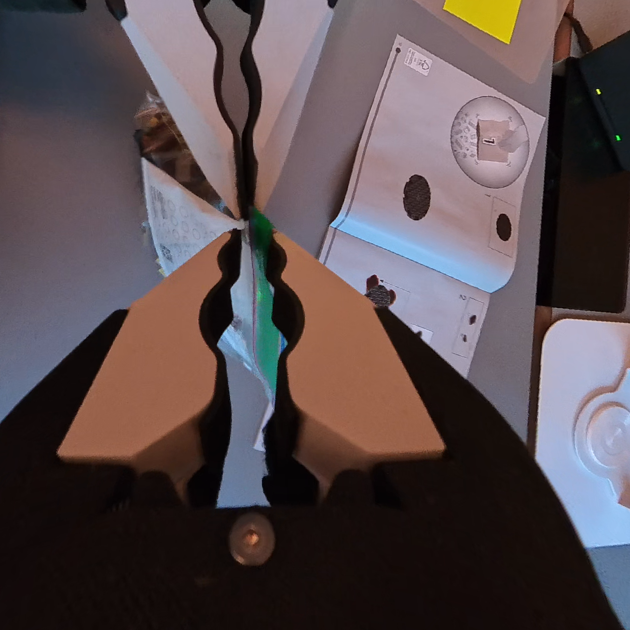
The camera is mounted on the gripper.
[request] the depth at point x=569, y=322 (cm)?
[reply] 43.7
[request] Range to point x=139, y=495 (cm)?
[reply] 5.8
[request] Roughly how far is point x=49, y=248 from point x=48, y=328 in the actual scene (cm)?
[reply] 5.9
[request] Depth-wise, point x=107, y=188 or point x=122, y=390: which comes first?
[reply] point x=122, y=390
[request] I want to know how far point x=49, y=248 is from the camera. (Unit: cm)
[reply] 25.5
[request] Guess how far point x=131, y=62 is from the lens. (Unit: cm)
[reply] 25.8
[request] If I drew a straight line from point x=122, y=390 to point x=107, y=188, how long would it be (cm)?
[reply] 25.3
